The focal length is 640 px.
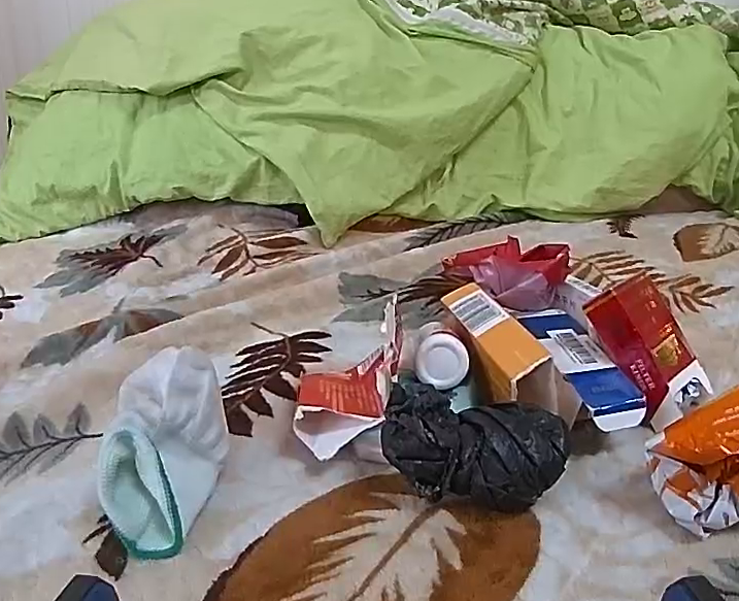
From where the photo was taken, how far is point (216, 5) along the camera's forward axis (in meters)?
0.703

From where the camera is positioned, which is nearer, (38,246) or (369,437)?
(369,437)

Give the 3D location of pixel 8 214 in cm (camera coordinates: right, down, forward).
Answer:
(-45.8, -12.4, 71.3)

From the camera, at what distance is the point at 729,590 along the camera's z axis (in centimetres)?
20.3

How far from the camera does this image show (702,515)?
9.26 inches

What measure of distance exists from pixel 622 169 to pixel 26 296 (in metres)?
0.660

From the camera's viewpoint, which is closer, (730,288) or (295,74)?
(730,288)

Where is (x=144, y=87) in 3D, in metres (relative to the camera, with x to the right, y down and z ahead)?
(-0.250, -0.246, 0.655)

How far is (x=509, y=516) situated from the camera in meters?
0.263

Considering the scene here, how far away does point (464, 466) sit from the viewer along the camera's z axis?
25.8 cm

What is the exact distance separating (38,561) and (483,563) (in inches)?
7.78

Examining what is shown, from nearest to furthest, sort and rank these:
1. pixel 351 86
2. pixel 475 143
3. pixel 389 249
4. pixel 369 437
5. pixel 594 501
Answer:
pixel 594 501 → pixel 369 437 → pixel 389 249 → pixel 351 86 → pixel 475 143

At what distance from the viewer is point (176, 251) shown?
62.6 cm

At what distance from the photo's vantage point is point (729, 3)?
98.2cm

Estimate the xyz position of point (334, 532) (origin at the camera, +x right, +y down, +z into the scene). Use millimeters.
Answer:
(-16, 99, 260)

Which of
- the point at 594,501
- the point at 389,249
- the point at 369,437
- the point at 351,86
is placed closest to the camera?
the point at 594,501

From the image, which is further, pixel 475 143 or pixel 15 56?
pixel 15 56

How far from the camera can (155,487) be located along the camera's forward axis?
0.820ft

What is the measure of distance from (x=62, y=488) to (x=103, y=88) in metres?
0.562

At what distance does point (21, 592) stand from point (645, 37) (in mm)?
910

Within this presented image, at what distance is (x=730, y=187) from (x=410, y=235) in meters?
0.459

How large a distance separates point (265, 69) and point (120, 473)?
0.528 meters

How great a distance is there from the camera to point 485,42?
2.335 feet
